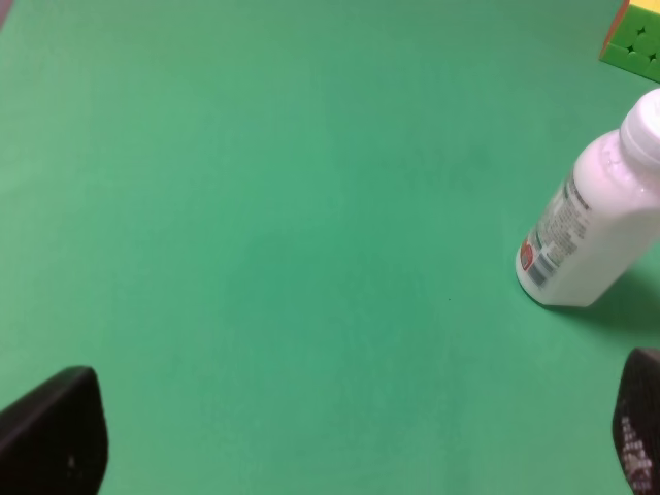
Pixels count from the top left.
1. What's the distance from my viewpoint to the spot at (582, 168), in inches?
~13.2 in
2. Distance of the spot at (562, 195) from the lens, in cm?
~35.3 cm
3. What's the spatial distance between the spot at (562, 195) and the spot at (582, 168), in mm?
~22 mm
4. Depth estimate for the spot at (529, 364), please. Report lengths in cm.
~39.5 cm
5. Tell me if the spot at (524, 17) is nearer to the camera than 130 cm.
yes
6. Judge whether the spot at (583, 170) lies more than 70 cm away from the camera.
no
